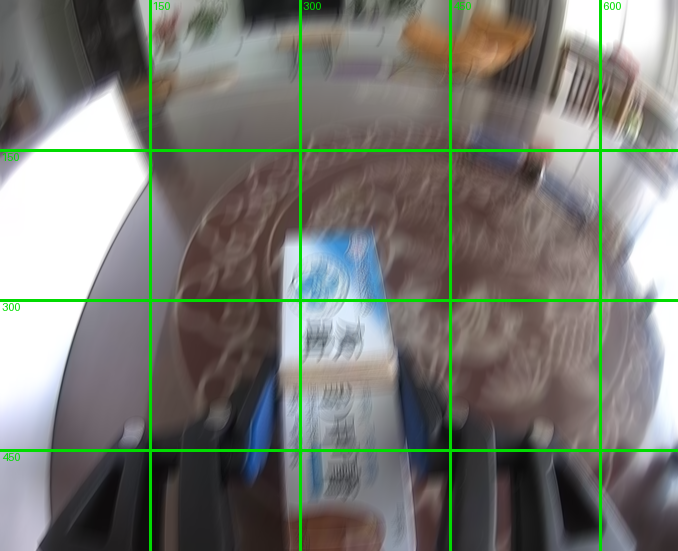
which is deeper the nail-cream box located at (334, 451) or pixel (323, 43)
pixel (323, 43)
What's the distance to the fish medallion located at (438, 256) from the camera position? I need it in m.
It's 0.170 meters away.
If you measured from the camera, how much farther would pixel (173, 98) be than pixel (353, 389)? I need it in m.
Close to 1.809 meters.
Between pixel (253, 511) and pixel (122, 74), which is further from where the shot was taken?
Probably pixel (122, 74).
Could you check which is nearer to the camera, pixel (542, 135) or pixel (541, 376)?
Pixel (541, 376) is the nearer one.
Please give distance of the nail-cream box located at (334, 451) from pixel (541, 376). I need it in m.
Roughly 0.115 meters.
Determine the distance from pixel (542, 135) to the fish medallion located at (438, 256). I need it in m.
0.307 meters or so.
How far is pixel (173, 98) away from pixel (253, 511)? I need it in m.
About 2.763 meters apart.
